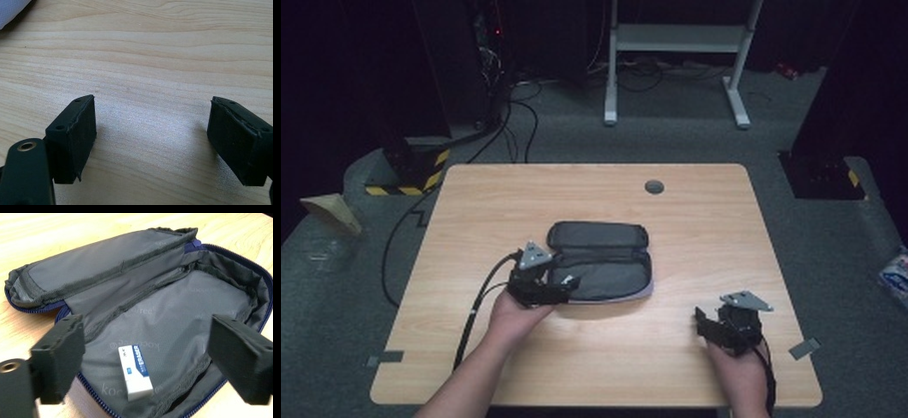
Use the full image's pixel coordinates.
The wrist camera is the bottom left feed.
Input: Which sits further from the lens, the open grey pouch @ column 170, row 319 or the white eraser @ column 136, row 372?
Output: the open grey pouch
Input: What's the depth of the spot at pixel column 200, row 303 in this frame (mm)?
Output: 209 mm
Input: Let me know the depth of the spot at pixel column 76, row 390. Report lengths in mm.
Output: 146 mm
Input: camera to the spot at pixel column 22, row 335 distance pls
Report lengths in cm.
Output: 16.7 cm
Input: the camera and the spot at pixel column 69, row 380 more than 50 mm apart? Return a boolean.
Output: true
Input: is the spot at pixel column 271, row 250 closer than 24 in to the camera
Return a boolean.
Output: true
